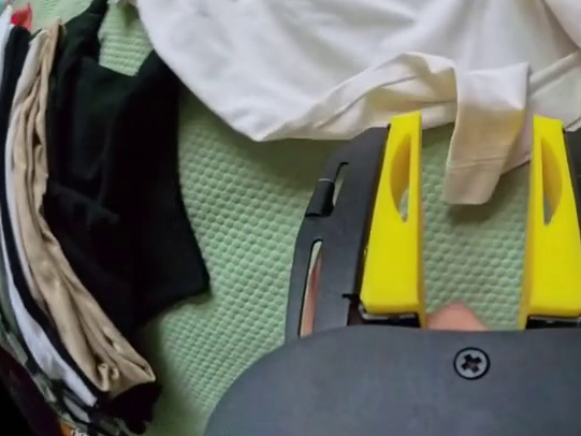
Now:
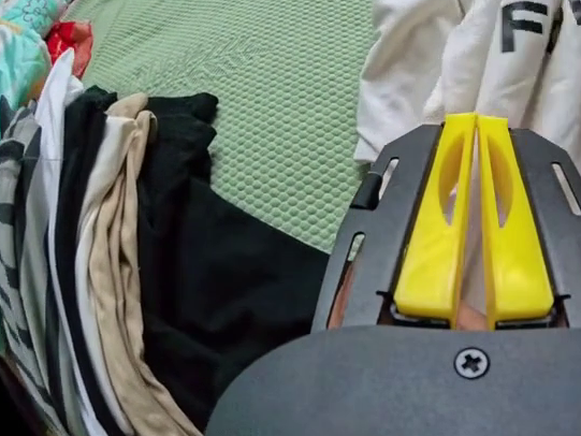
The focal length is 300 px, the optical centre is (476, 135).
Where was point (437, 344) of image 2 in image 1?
on the gripper
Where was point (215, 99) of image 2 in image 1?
out of view
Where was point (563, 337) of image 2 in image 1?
on the gripper
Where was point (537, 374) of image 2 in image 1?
on the gripper
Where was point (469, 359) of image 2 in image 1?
on the gripper
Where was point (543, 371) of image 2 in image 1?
on the gripper
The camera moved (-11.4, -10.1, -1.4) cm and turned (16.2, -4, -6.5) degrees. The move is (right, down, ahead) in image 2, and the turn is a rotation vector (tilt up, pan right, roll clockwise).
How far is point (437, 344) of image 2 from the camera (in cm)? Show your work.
Match in image 1: it moves with the camera, so can't triangulate
Estimated depth ≈ 5.0 cm
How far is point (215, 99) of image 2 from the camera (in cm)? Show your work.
Match in image 1: out of view, so can't triangulate
Estimated depth ≈ 20.7 cm
